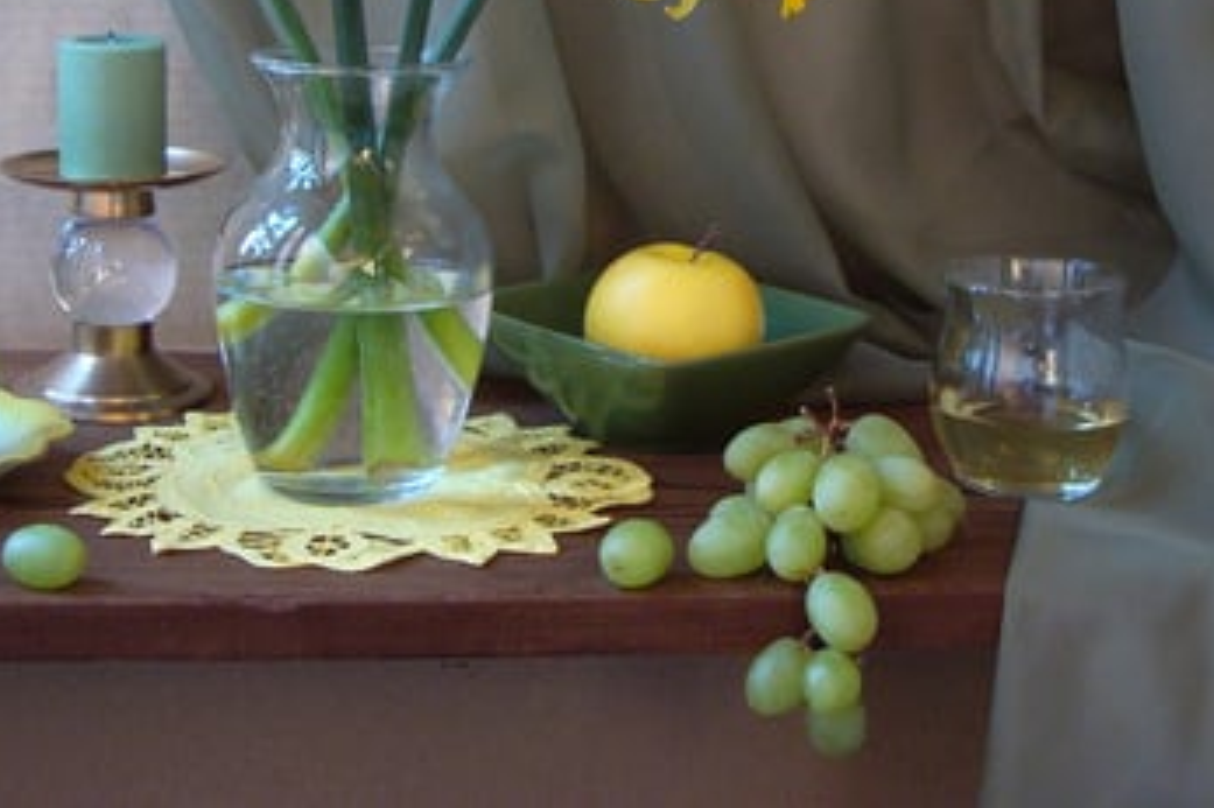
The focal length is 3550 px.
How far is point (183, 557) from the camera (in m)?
1.263
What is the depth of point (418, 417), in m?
1.298
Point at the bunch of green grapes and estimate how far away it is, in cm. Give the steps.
Position in the image: (813, 547)
Edges: (757, 711), (858, 417)
Span in pixels = √((858 - 757)² + (711 - 417)²) = 311 px
True span ≈ 11.0 cm
Distance from the camera = focal length · true span / span in pixels = 3550 · 11.0 / 311 = 125.6 cm
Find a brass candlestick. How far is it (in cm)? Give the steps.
Position in the image: (113, 292)
Edges: (106, 183), (120, 421)
Span in pixels = √((120 - 106)² + (421 - 183)²) = 238 px
True span ≈ 9.5 cm
Distance from the camera = focal length · true span / span in pixels = 3550 · 9.5 / 238 = 141.7 cm
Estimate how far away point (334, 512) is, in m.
1.302
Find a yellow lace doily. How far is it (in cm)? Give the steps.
Position in the image: (299, 533)
Edges: (68, 477), (648, 498)
Span in pixels = √((648 - 68)² + (498 - 477)²) = 580 px
True span ≈ 21.5 cm
Distance from the camera = focal length · true span / span in pixels = 3550 · 21.5 / 580 = 131.6 cm
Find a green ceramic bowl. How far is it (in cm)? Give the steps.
Position in the image: (666, 383)
Edges: (495, 348), (830, 369)
Span in pixels = √((830 - 495)² + (369 - 348)²) = 336 px
True span ≈ 13.0 cm
Distance from the camera = focal length · true span / span in pixels = 3550 · 13.0 / 336 = 137.4 cm
